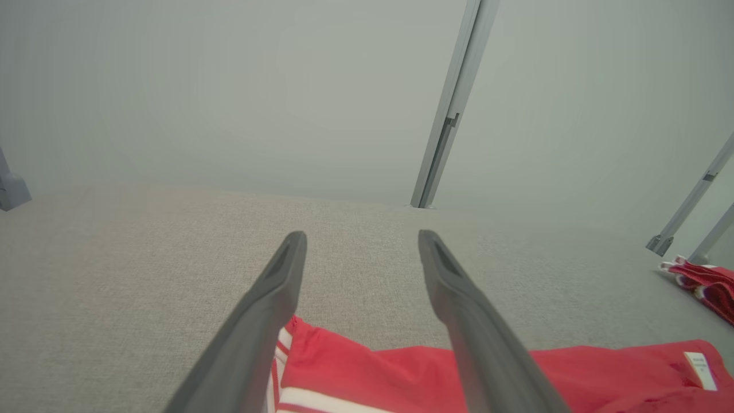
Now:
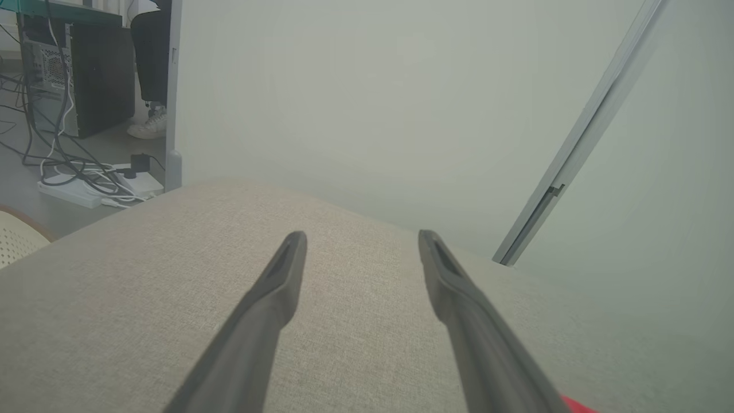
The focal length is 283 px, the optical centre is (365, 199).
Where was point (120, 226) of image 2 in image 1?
out of view
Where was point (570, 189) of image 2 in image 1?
[464, 117]
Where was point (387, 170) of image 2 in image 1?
[279, 135]
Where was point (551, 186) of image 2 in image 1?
[447, 117]
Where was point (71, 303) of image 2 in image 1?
out of view
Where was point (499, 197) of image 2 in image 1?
[402, 139]
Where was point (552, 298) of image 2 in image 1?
[457, 225]
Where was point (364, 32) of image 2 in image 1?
out of view
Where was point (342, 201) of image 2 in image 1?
[240, 181]
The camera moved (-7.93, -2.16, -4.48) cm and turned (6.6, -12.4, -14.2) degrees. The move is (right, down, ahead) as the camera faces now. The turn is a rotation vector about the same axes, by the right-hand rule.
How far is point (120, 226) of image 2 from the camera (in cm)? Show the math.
Match in image 1: out of view, so can't triangulate
Depth: about 30.6 cm
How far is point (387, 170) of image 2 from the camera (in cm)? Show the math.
Match in image 1: (279, 135)
Lens distortion: small
Corrected for the turn = (279, 135) rotated by (-6.6, 12.4, 14.2) degrees = (356, 159)
Disparity in x = 356 - 387 = -31 px
Pixels from centre = 356 - 365 = -9 px
Depth = (focal length * move right - pixels from centre * move ahead) / disparity = (283 * (-7.93) - (-9) * (-4.48)) / (-31) = (-2244.19 - 40.32) / (-31) = -2284.51 / (-31) = 73.7 cm
